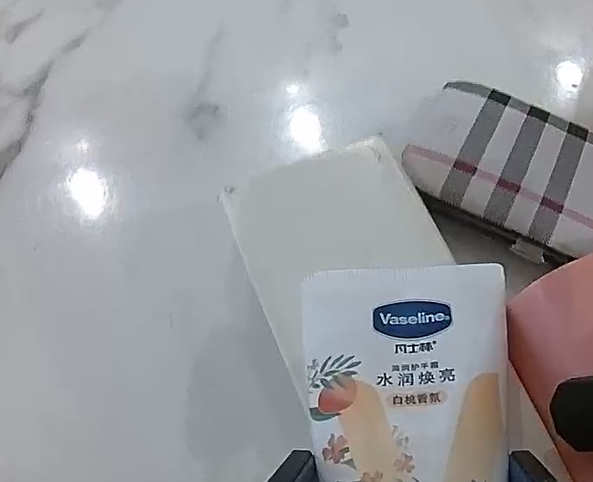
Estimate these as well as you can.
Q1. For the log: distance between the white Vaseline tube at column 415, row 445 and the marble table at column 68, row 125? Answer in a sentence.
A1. I'd say 0.196 m.

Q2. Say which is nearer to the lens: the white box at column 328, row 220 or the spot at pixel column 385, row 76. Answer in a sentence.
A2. The white box at column 328, row 220 is the nearer one.

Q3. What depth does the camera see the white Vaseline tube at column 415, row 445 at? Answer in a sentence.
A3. The depth is 0.131 m.

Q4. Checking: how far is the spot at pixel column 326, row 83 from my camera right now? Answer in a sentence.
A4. The depth is 0.259 m.

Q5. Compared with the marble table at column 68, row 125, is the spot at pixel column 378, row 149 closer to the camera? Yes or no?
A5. Yes

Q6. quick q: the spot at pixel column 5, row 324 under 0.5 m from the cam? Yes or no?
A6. Yes

